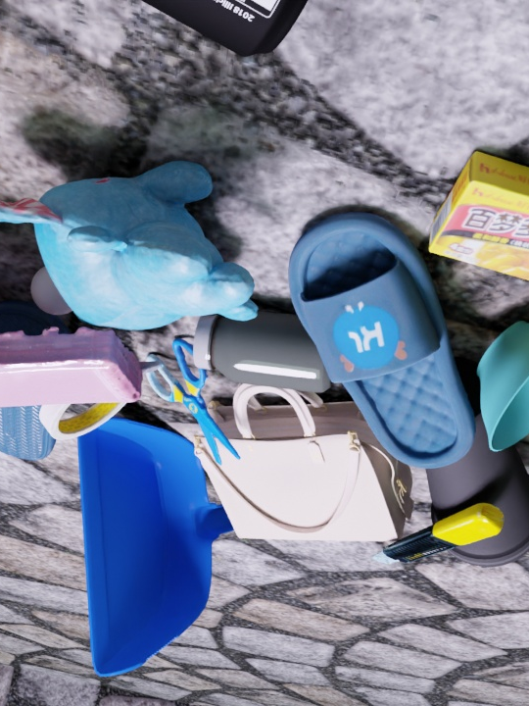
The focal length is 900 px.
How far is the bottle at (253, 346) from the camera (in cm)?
70.9
